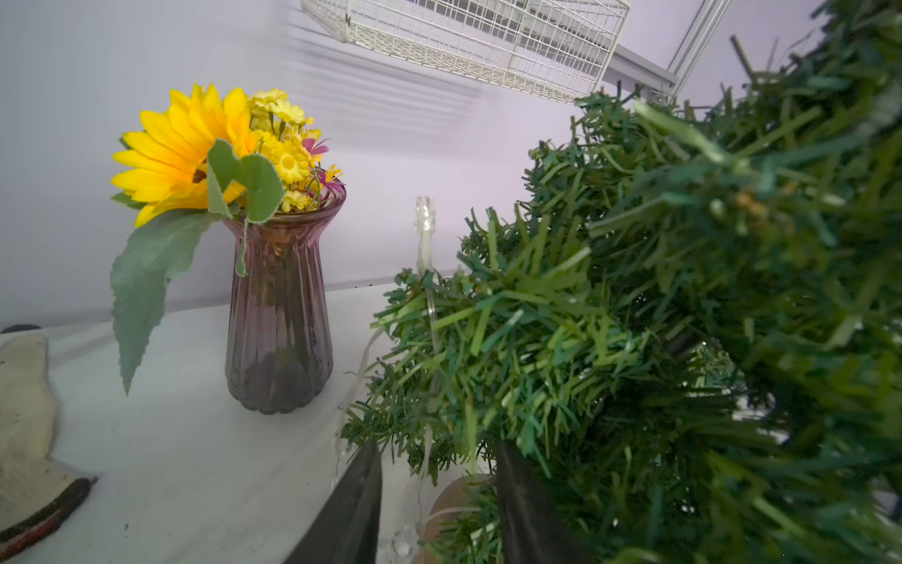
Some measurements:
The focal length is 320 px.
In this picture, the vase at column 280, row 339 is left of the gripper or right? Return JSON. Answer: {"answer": "left"}
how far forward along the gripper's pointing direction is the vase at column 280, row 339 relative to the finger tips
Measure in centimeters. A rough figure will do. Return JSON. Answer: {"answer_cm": 16}
